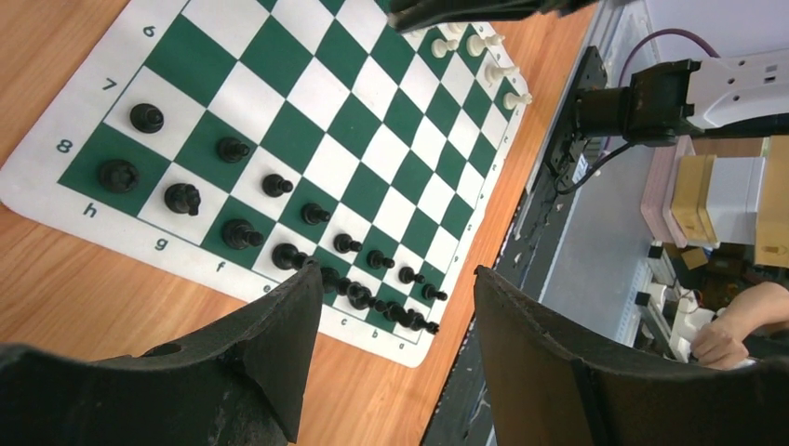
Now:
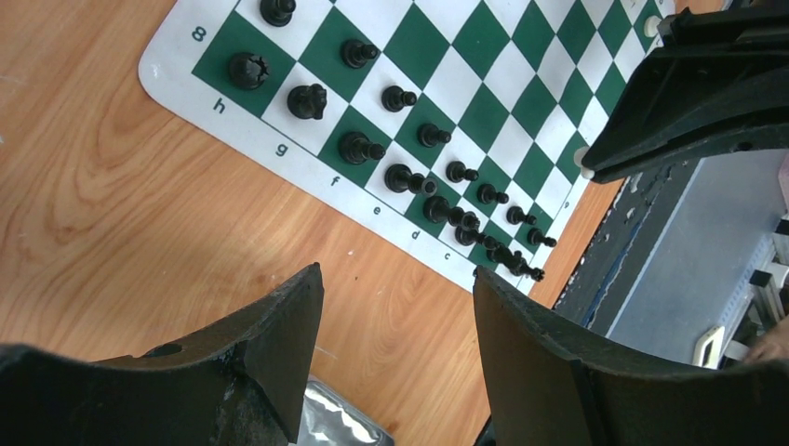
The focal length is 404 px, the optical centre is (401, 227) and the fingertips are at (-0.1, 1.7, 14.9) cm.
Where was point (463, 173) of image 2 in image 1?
[349, 245]
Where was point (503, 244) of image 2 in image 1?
[398, 304]
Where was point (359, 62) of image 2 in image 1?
[235, 158]
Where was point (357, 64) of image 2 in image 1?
[234, 159]
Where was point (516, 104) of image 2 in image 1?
[395, 177]
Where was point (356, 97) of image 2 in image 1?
[236, 187]
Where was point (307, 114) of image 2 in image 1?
[184, 210]
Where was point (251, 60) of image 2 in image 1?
[118, 170]
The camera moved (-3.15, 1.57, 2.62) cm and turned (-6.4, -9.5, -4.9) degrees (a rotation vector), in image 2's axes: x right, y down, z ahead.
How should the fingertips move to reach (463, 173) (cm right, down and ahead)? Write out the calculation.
Match in image 1: (349, 245)
Lens distortion: small
Corrected for the turn = (349, 245) rotated by (6.4, 9.5, 4.9) degrees = (417, 198)
Disparity in x = 417 - 463 = -46 px
Pixels from centre = 417 - 401 = 16 px
Depth = (focal length * move right - pixels from centre * move ahead) / disparity = (404 * (-3.15) - 16 * 2.62) / (-46) = (-1272.6 - 41.92) / (-46) = -1314.52 / (-46) = 28.6 cm
Right of the camera = (x - centre x) * depth / focal length = (463 - 401) * 28.6 / 404 = 4.4 cm
Down from the camera = (y - centre y) * depth / focal length = (173 - 227) * 28.6 / 404 = -3.8 cm
From the fingertips = (right, down, depth) - fingertips = (4.4, -3.8, 28.6) - (-0.1, 1.7, 14.9) = (4.5, -5.5, 13.7) cm
Would the fingertips close on that exact spot? no
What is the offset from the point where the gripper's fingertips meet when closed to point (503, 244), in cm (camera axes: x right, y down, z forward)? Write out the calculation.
Match in image 1: (398, 304)
Lens distortion: small
Corrected for the turn = (398, 304) rotated by (6.4, 9.5, 4.9) degrees = (460, 261)
Disparity in x = 460 - 503 = -43 px
Pixels from centre = 460 - 401 = 59 px
Depth = (focal length * move right - pixels from centre * move ahead) / disparity = (404 * (-3.15) - 59 * 2.62) / (-43) = (-1272.6 - 154.58) / (-43) = -1427.18 / (-43) = 33.2 cm
Right of the camera = (x - centre x) * depth / focal length = (503 - 401) * 33.2 / 404 = 8.4 cm
Down from the camera = (y - centre y) * depth / focal length = (244 - 227) * 33.2 / 404 = 1.4 cm
From the fingertips = (right, down, depth) - fingertips = (8.4, 1.4, 33.2) - (-0.1, 1.7, 14.9) = (8.5, -0.3, 18.3) cm
Would the fingertips close on that exact spot? no
